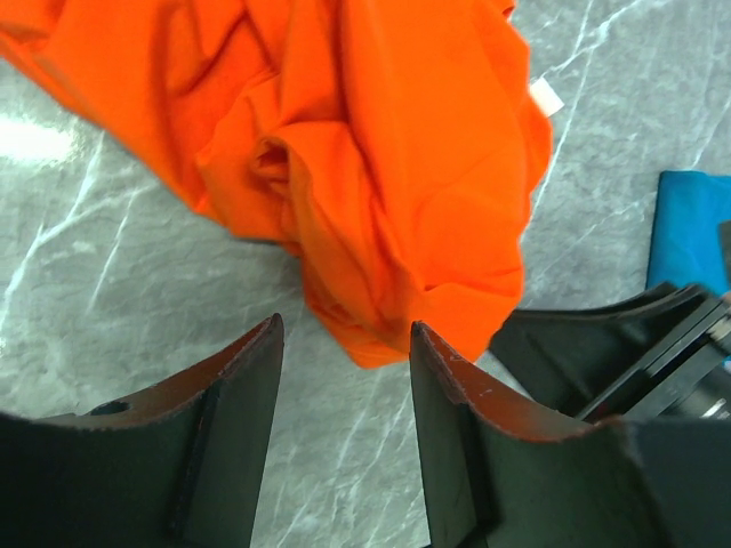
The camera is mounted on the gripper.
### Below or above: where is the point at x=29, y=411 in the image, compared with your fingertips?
below

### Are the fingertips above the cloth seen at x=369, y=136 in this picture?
no

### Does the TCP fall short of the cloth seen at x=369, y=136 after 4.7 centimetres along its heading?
yes

